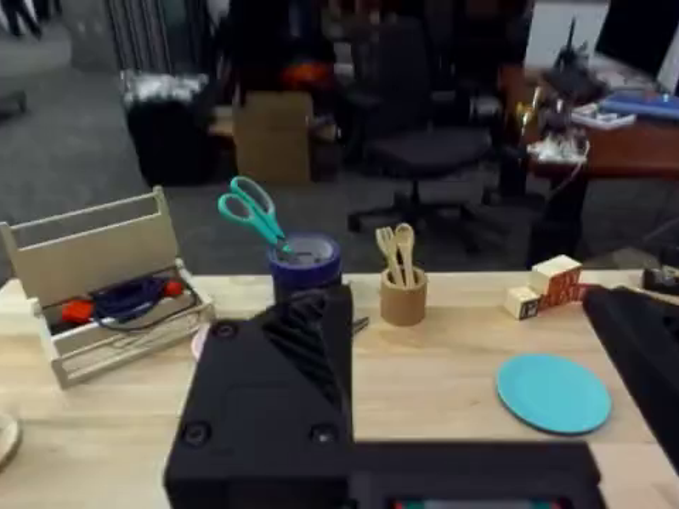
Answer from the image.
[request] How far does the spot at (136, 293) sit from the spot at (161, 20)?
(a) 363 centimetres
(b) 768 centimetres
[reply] (a) 363 centimetres
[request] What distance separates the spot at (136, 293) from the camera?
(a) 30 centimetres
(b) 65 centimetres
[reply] (b) 65 centimetres
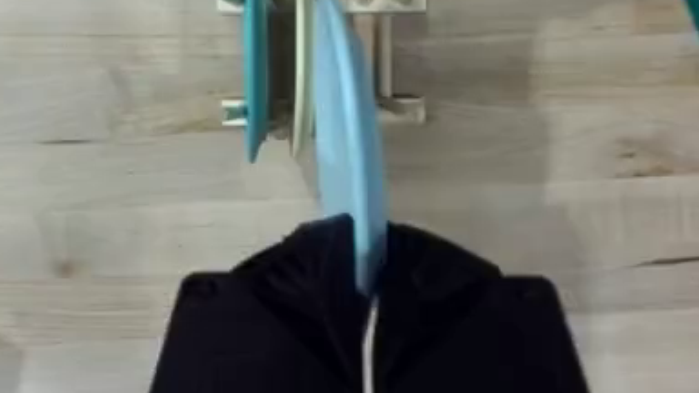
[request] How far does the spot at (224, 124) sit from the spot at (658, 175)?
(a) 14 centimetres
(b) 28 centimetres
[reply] (b) 28 centimetres
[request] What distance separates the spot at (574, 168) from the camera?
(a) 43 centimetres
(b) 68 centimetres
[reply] (a) 43 centimetres
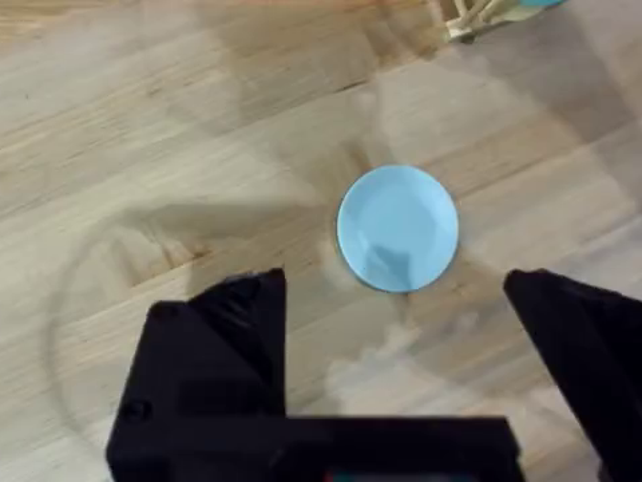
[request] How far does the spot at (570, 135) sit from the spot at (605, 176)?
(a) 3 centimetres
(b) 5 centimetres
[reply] (b) 5 centimetres
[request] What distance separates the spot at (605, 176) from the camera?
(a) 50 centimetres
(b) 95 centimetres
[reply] (a) 50 centimetres
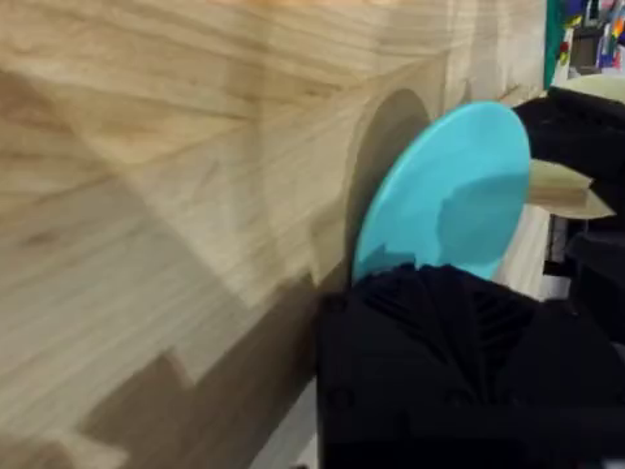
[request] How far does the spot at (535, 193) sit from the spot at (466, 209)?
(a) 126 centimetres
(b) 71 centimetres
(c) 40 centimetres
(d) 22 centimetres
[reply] (d) 22 centimetres
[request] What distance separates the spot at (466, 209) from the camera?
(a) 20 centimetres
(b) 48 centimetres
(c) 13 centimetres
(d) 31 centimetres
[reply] (a) 20 centimetres
